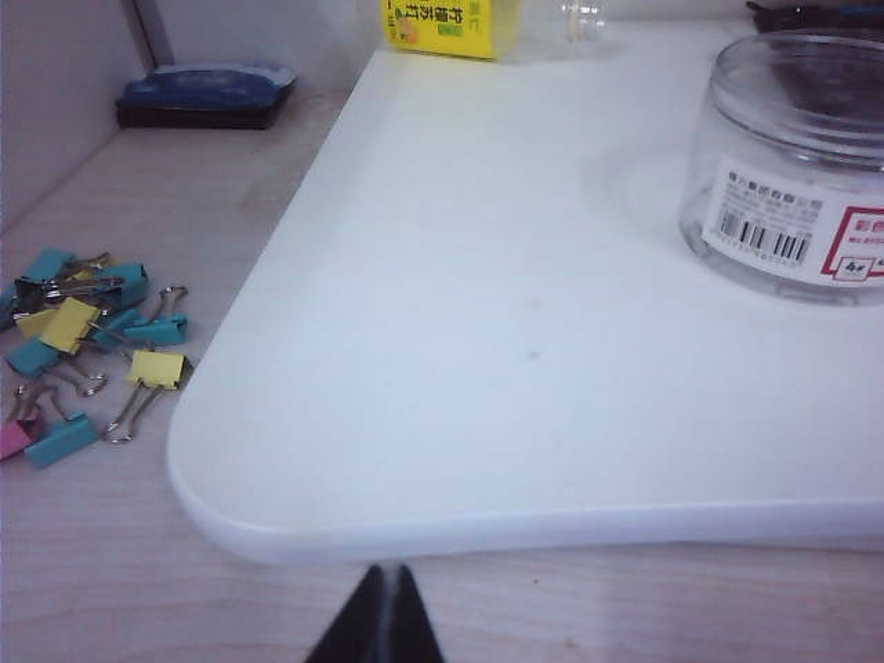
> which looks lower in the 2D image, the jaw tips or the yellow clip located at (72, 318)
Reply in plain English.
In the 2D image, the jaw tips appear lower than the yellow clip located at (72, 318).
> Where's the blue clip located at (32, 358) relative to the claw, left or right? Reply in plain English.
The blue clip located at (32, 358) lies to the gripper's left.
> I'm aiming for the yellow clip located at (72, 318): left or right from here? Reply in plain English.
From the hand's current position, the yellow clip located at (72, 318) is to the left.
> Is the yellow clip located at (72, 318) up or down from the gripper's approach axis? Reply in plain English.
In the end effector's frame, pointing straight at the yellow clip located at (72, 318) requires the gripper to move down.
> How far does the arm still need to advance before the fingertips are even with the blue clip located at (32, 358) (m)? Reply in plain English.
Depth-wise, along the approach, the blue clip located at (32, 358) lies in front of the fingers by 0.185 m.
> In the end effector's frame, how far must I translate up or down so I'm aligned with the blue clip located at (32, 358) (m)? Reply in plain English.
The TCP, moving up or down in gripper coordinates to center on the blue clip located at (32, 358), needs to go 0.074 m down.
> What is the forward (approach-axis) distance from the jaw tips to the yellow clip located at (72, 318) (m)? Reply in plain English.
The approach-axis offset between the TCP and the yellow clip located at (72, 318) is 0.203 m.
